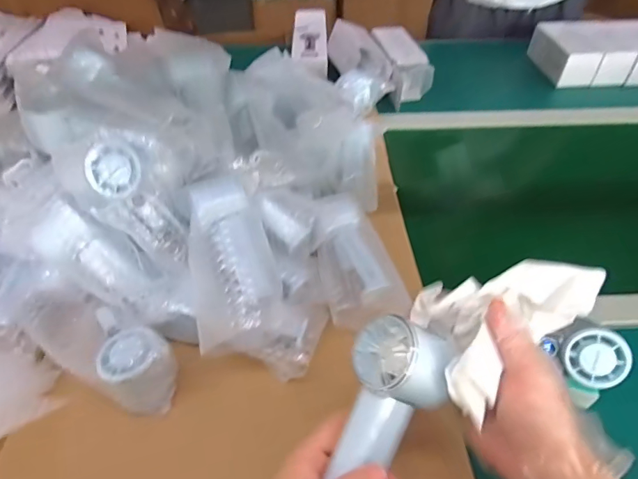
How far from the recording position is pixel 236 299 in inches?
15.40

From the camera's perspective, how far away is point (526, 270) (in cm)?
30.5

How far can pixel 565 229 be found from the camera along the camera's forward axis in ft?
4.217

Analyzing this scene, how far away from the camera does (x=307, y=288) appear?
1.570ft

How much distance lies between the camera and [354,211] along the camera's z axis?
0.547 meters

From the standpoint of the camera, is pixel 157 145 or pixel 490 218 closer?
pixel 157 145

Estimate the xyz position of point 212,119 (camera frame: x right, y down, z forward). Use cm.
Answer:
(-12.6, -14.2, 50.8)

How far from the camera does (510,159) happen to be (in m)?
1.232

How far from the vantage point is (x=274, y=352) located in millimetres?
419

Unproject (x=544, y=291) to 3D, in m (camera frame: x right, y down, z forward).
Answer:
(0.160, 0.037, 0.304)

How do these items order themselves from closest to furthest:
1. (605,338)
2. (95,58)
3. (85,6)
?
(605,338), (95,58), (85,6)

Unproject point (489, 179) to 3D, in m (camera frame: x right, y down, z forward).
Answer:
(0.504, -0.176, 1.270)

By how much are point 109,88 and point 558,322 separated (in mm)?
496

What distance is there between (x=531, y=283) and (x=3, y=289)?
1.743 ft

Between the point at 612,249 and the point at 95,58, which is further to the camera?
the point at 612,249

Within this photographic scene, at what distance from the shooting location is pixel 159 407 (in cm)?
40.4

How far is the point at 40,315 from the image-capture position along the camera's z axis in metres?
0.436

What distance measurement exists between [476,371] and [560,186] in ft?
3.726

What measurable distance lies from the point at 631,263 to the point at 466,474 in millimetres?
1212

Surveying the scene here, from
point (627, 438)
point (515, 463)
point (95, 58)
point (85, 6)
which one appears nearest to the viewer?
point (515, 463)

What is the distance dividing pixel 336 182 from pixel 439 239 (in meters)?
0.842

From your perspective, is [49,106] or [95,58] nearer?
[49,106]

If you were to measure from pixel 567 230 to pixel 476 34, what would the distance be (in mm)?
636
